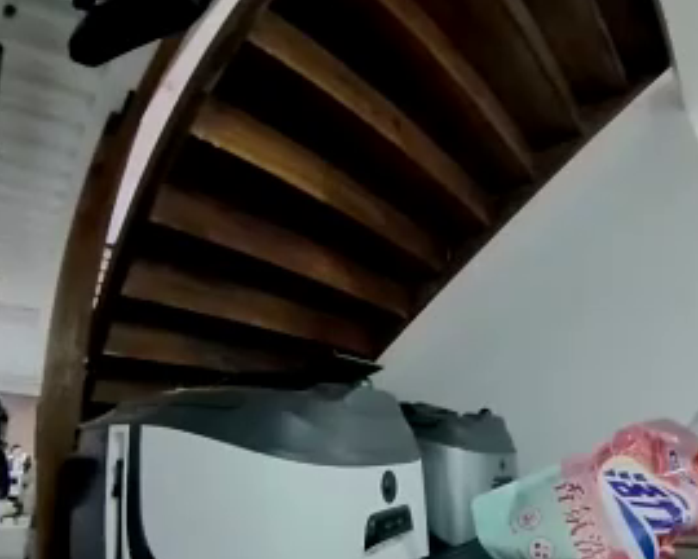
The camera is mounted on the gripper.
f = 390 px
Between the spot at (283, 231) and the white appliance seen at (244, 516), the one more in the foreground is the white appliance seen at (244, 516).
Between the colourful detergent bag seen at (603, 508) and the spot at (264, 128), the one more in the foreground is the colourful detergent bag seen at (603, 508).
Between the spot at (125, 537) and the spot at (593, 249), the one more in the foreground is the spot at (125, 537).
Between the spot at (195, 373) and the spot at (42, 397), the one more in the foreground is the spot at (42, 397).
The camera's distance to the spot at (461, 412) comes out to 1.7 meters.
A straight line from the white appliance seen at (244, 516) to the colourful detergent bag seen at (603, 508) would be 0.4 meters long.
